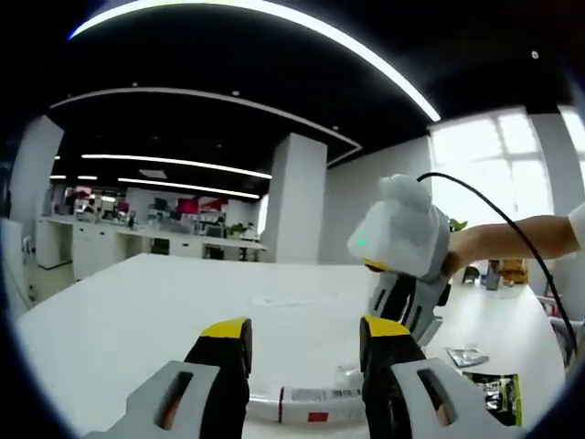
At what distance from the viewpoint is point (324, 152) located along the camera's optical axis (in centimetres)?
318.1

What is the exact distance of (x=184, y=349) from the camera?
6.92 inches

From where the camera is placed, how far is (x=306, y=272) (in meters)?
0.88

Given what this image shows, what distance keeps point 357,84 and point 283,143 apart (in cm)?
167.3

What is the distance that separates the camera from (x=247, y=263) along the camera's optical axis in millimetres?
934

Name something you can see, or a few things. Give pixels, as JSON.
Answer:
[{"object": "broad white bench", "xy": [137, 311]}]

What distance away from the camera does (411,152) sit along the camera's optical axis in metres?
2.38

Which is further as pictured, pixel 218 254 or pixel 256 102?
pixel 218 254

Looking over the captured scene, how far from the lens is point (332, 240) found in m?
3.93

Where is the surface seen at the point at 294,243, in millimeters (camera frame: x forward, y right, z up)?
(2934, -105, -199)

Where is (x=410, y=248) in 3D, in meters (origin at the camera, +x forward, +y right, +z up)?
(0.125, 0.079, -0.013)

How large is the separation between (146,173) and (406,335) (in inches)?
233.10

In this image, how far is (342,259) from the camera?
11.759ft

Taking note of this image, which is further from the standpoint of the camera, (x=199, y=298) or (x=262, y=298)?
(x=262, y=298)

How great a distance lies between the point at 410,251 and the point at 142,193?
19.775ft

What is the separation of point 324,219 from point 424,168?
2.47 meters

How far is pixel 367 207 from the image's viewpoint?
3.15 metres

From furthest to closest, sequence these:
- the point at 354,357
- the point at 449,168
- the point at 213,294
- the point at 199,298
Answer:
1. the point at 449,168
2. the point at 213,294
3. the point at 199,298
4. the point at 354,357
